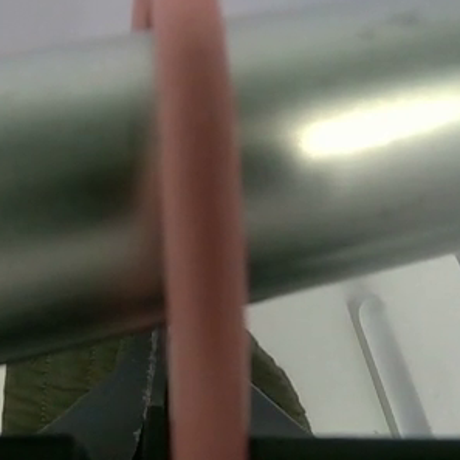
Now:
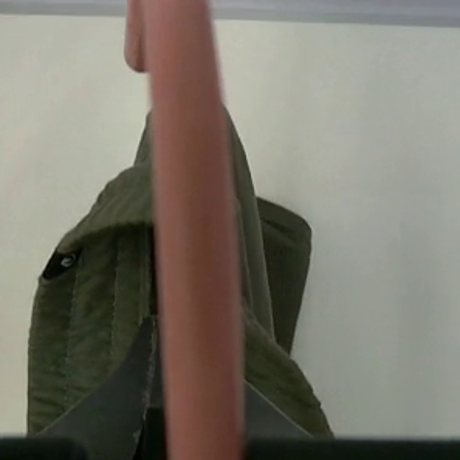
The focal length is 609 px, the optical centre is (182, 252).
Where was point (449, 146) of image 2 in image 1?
[324, 368]
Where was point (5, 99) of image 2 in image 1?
out of view
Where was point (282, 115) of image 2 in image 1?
hidden
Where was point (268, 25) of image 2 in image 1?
hidden
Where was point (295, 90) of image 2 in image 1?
hidden
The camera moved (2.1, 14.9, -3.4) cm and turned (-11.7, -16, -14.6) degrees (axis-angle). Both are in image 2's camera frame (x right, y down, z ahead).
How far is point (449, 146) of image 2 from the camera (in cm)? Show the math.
Match in image 1: (324, 368)
Lens distortion: small
With the camera's turn undone = (324, 368) rotated by (11.7, 16, 14.6) degrees = (491, 306)
Disparity in y = 306 - 146 = 160 px
Pixels from centre = 306 - 252 = 54 px
Depth = (focal length * move down - pixels from centre * move ahead) / disparity = (609 * 14.9 - 54 * (-3.4)) / 160 = (9074.1 - (-183.6)) / 160 = 9257.7 / 160 = 57.9 cm
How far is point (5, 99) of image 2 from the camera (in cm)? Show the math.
Match in image 1: out of view, so can't triangulate
Depth by eye ~ 64.4 cm
